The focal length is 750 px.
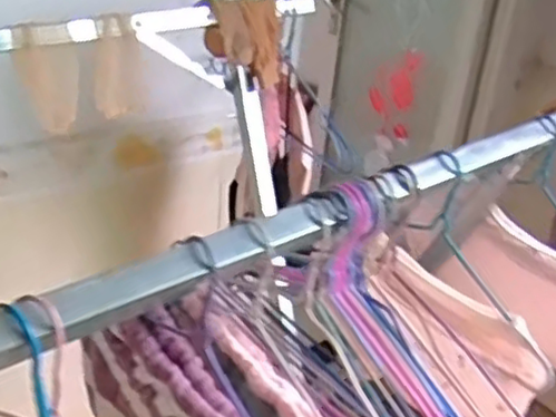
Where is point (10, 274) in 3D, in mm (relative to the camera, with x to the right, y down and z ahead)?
(-422, 105, 1211)

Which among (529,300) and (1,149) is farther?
(1,149)

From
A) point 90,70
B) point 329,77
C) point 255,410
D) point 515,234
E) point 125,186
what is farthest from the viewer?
point 329,77

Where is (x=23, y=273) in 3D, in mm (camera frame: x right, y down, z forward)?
(-405, 104, 1223)

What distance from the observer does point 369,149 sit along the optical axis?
227.1 centimetres

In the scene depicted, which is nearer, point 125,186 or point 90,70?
point 90,70

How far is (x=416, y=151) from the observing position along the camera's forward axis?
214.0 cm

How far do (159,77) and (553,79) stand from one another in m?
0.990

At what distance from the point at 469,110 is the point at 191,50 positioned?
102.5 cm

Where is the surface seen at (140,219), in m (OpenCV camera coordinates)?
(-0.238, 0.019, 1.318)

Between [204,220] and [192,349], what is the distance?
812 mm

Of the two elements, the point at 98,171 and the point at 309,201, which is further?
the point at 98,171

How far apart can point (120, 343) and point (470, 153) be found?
0.354 meters

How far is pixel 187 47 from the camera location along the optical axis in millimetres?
1187

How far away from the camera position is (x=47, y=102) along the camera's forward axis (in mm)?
928

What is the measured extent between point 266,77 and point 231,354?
0.592 metres

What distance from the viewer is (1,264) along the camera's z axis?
1202 mm

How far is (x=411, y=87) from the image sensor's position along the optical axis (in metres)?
2.097

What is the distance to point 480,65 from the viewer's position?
1.903 metres

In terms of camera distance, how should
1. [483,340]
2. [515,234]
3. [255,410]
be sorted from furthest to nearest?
[515,234]
[483,340]
[255,410]

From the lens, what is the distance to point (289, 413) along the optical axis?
1.793 ft

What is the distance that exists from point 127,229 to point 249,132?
0.338 meters

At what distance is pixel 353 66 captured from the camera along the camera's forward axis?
225.2 cm
